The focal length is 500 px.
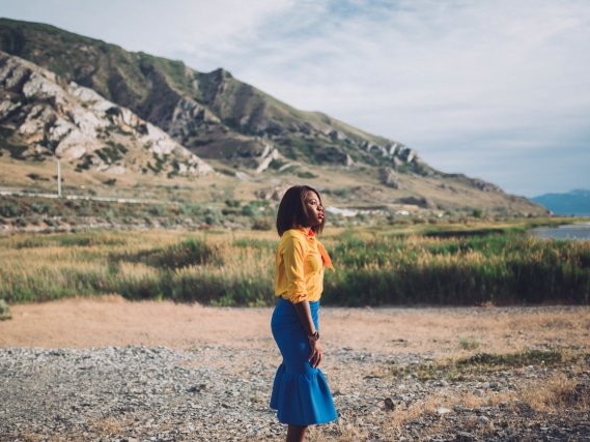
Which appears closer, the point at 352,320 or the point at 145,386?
the point at 145,386

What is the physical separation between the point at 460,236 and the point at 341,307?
70.7 ft

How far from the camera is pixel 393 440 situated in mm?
4260

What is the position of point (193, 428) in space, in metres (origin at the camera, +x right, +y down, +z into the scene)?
(-0.97, 1.99, 4.79)

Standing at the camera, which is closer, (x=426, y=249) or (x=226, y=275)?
(x=226, y=275)

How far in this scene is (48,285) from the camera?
1579 cm

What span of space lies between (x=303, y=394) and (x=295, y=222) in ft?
4.14

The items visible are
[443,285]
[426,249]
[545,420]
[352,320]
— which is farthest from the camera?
[426,249]

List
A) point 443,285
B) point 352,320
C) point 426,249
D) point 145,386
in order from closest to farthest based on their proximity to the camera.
1. point 145,386
2. point 352,320
3. point 443,285
4. point 426,249

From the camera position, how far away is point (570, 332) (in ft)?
28.8

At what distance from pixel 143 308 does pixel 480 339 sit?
27.0ft

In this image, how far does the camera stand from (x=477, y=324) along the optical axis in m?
10.3

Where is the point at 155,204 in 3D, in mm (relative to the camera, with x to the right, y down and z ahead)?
(-15473, -1828, 55363)

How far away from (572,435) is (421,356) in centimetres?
374

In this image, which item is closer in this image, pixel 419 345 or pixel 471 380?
pixel 471 380

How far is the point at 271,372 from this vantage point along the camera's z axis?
7027 millimetres

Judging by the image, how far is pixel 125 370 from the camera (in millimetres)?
7230

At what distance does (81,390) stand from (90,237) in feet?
77.6

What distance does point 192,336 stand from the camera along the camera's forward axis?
9830mm

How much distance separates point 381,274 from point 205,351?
7.56 metres

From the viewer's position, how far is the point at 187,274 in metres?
16.1

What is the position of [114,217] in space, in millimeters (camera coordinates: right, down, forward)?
(-15816, -267, 43993)

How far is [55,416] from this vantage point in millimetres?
5235
